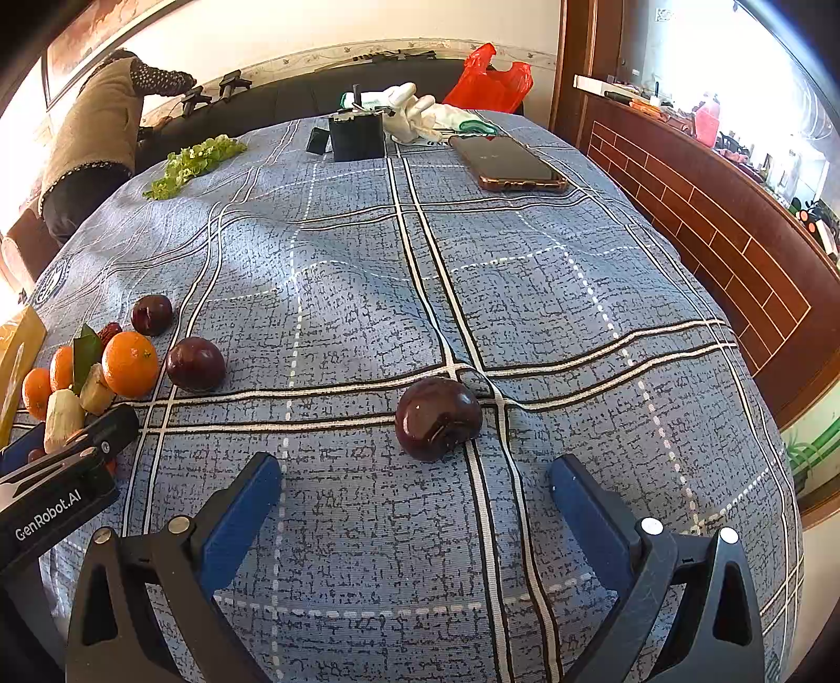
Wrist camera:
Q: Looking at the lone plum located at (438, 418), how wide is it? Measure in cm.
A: 2.9 cm
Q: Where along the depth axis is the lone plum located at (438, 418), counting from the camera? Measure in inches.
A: 4.0 in
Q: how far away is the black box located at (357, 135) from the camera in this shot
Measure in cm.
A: 26.3 cm
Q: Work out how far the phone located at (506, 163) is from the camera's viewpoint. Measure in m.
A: 0.243 m
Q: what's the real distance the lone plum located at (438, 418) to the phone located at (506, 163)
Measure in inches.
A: 10.0 in
